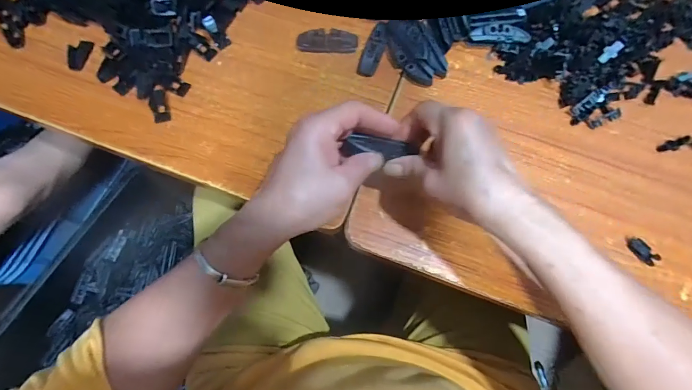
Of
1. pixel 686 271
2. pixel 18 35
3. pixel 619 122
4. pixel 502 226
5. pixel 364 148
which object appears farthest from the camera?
pixel 18 35

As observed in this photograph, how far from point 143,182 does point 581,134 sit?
74.5cm

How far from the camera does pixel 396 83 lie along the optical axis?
420mm

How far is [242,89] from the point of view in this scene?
1.386 ft

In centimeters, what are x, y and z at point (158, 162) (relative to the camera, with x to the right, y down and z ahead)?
(-20.8, -3.6, 40.0)

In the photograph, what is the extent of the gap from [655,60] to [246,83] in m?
0.476

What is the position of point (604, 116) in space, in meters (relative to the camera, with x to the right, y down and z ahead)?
(0.288, -0.087, 0.400)

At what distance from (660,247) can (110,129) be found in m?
0.605

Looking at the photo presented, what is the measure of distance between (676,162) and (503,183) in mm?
282

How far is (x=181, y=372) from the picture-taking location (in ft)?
0.912

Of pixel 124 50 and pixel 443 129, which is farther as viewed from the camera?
pixel 124 50

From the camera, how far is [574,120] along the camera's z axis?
404 millimetres

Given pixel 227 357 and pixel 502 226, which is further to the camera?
pixel 227 357

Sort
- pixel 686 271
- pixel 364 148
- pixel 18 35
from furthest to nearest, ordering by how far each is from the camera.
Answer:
pixel 18 35
pixel 686 271
pixel 364 148

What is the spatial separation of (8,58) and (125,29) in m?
0.151

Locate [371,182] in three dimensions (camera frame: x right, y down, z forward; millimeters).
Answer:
(29, -14, 402)

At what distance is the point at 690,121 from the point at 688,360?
1.057ft

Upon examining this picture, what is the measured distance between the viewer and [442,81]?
0.421 meters

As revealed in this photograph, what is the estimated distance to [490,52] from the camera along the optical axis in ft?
1.410

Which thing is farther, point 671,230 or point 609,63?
point 609,63

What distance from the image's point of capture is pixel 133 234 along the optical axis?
729mm

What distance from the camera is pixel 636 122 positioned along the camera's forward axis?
405mm

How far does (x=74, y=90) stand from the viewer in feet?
1.403
